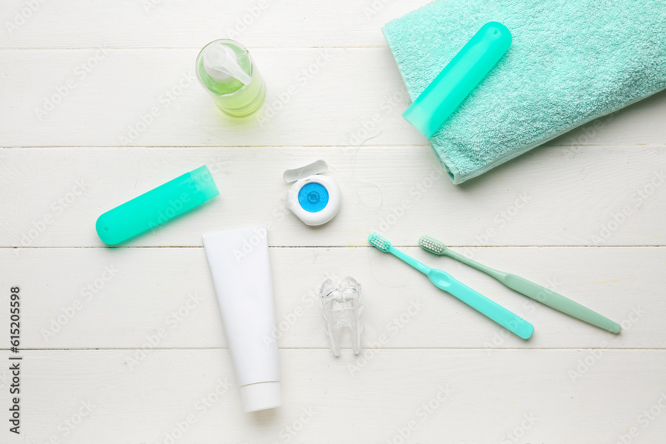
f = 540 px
Which object is longer along its longest side, the mint green toothbrush located at [524, 287] or the clear plastic tooth model located at [342, 311]? Use a full sentence.
=> The larger object between the mint green toothbrush located at [524, 287] and the clear plastic tooth model located at [342, 311] turns out to be the mint green toothbrush.
The length of the turquoise cap located at [156, 206] is what, in centimeters? Use a full sentence.
=> Along its longest axis, the turquoise cap located at [156, 206] measures 10.7 centimetres.
Measure the width of the white toothpaste tube located at [247, 311] from the image. Report lengths in centimeters. Use a full sentence.
=> Width-wise, the white toothpaste tube located at [247, 311] comes in at 4.3 centimetres.
Does a 7 centimetres opening suffice to grasp the turquoise cap located at [156, 206] across its width?
=> Yes.
What width must the gripper clear to close on the clear plastic tooth model located at [342, 311], in centimeters? Use a full sentence.
=> Side to side, the width of the clear plastic tooth model located at [342, 311] is about 3.3 centimetres.
